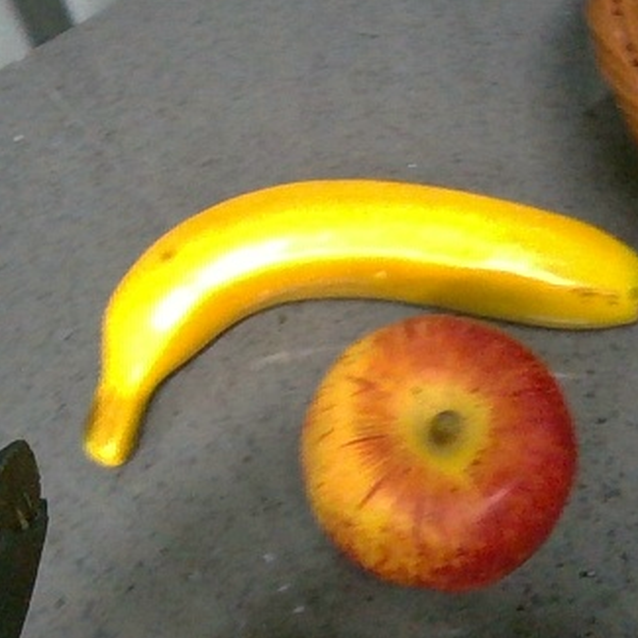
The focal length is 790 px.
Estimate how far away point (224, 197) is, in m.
0.323
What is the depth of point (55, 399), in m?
0.279
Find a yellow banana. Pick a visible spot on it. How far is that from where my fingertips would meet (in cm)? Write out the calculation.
Where the fingertips would meet: at (349, 453), depth ≈ 10.2 cm
Yellow banana: at (426, 246), depth ≈ 25.4 cm
Forward = object depth - fingertip depth = 25.4 - 10.2 = 15.2 cm
Right of the fingertips ≈ 3.9 cm
Down from the fingertips ≈ -3.5 cm
Distance = sqrt(forward^2 + right^2 + down^2) = sqrt(15.2^2 + 3.9^2 + (-3.5)^2) = 16.1 cm
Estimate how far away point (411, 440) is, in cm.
18.9
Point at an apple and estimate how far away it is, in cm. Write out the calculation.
Pixel: (440, 442)
Opposite edges: (377, 575), (500, 329)
Size in pixels = sqrt((500 - 377)^2 + (575 - 329)^2) = 275 px
Physical size ≈ 7.0 cm
Distance from the camera = focal length * physical size / size in pixels = 790 * 7.0 / 275 = 20.1 cm
